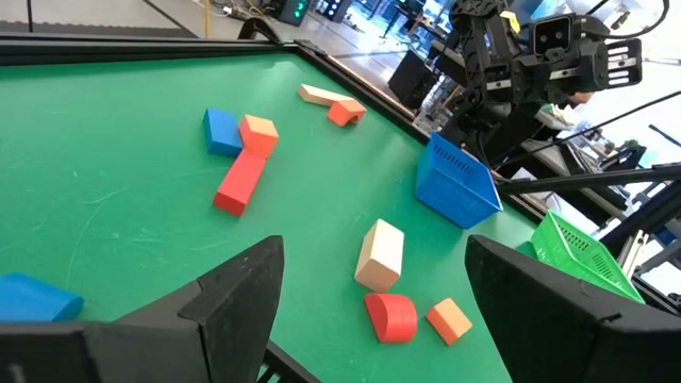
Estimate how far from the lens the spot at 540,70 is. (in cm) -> 46
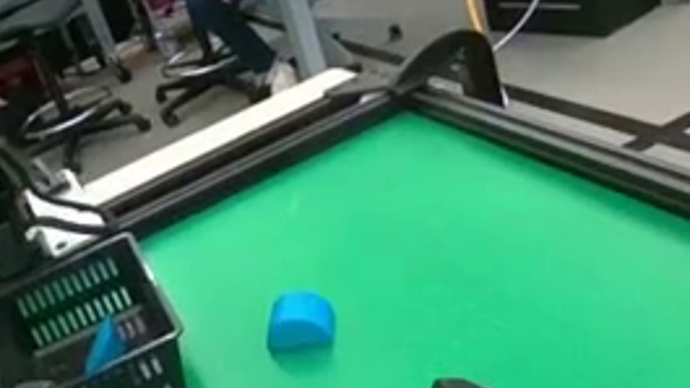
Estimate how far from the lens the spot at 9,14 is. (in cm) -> 359
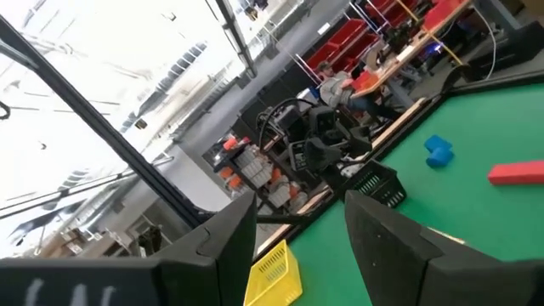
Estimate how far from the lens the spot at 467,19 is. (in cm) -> 324
